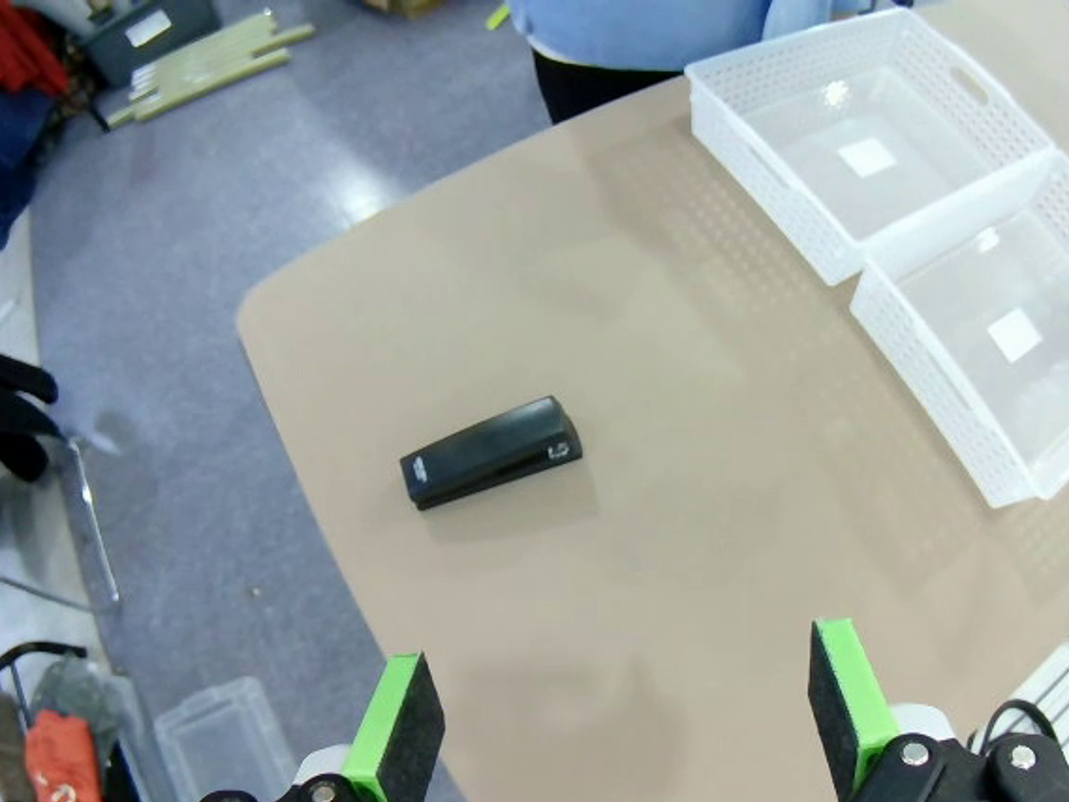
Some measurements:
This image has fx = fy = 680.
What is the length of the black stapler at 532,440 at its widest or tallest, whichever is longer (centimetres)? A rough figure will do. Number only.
11

